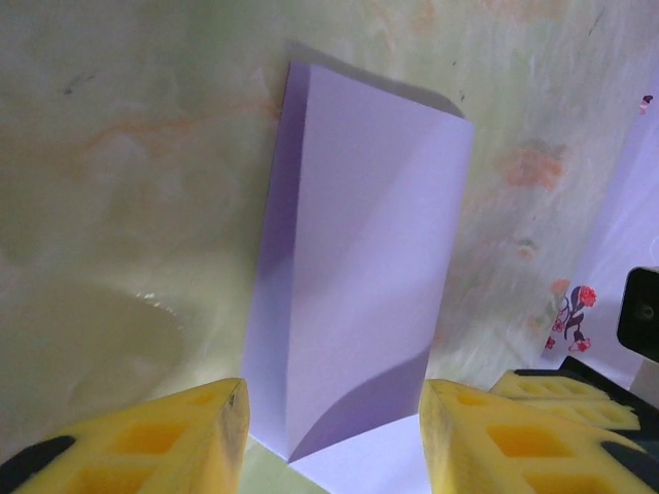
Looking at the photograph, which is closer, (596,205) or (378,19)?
(378,19)

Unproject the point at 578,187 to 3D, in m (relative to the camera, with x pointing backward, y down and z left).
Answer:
(-0.399, -0.059, -0.247)

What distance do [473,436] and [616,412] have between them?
5.69 inches

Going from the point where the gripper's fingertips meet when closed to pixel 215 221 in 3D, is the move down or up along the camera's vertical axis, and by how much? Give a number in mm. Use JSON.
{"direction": "up", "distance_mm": 35}

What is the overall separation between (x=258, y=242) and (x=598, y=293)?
0.67 meters

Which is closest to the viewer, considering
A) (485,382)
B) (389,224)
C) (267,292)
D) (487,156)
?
(267,292)

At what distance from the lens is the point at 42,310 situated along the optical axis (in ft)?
0.23

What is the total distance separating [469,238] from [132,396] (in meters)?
0.18

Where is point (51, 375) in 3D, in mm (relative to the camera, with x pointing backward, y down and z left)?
(-75, 24, 52)

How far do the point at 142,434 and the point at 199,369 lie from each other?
31 millimetres

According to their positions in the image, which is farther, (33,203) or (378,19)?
(378,19)

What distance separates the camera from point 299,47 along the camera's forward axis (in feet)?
0.30

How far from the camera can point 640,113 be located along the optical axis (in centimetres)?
58.2

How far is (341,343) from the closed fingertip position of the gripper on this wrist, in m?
0.03

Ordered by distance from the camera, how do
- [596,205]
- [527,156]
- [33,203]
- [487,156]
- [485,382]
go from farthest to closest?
1. [596,205]
2. [485,382]
3. [527,156]
4. [487,156]
5. [33,203]

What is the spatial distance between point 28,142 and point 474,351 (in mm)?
298

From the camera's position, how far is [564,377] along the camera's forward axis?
0.638ft

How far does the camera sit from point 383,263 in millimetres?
130

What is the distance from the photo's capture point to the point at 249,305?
0.11 meters

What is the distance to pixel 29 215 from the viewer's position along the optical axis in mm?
64

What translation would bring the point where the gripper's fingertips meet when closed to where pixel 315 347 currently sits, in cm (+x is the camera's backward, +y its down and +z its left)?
(-1.9, -0.1, 0.5)

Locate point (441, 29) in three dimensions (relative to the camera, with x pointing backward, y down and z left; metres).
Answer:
(-0.133, -0.072, -0.037)

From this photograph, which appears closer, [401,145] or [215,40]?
[215,40]

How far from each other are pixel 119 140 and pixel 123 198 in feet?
0.03

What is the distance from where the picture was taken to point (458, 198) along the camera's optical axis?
0.16 metres

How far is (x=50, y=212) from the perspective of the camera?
66mm

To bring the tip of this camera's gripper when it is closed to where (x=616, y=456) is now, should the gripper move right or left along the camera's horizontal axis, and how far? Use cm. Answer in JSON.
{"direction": "right", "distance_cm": 4.1}
